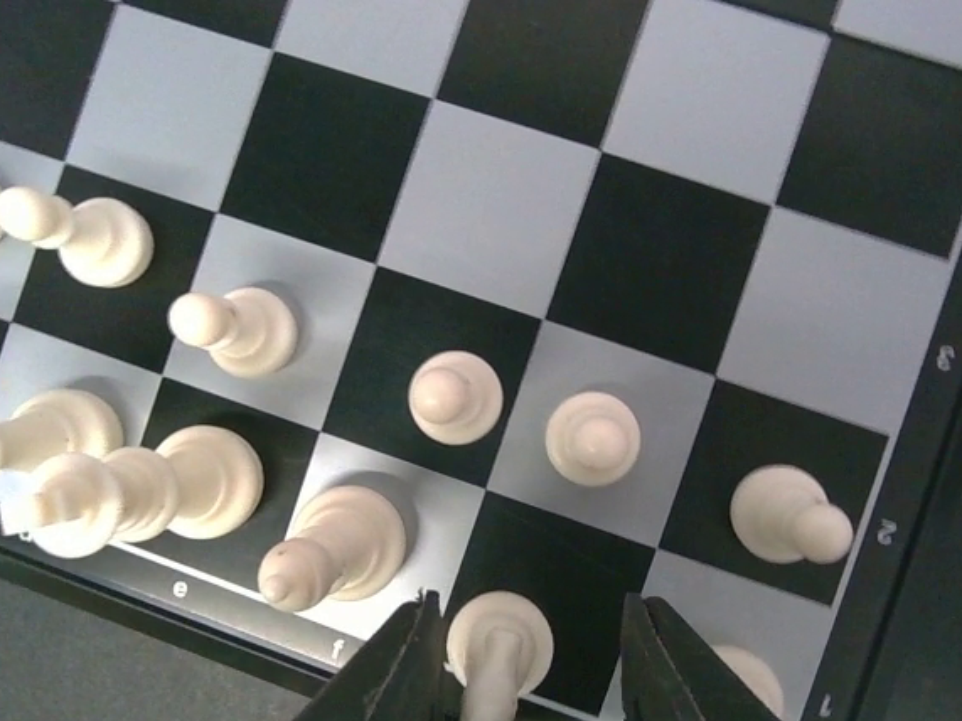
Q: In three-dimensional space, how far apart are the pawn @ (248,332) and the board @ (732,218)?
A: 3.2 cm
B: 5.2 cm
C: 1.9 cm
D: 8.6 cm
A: D: 8.6 cm
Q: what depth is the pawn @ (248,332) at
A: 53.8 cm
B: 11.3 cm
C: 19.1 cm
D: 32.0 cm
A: B: 11.3 cm
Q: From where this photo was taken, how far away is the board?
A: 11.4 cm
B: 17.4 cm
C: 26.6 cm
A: A: 11.4 cm
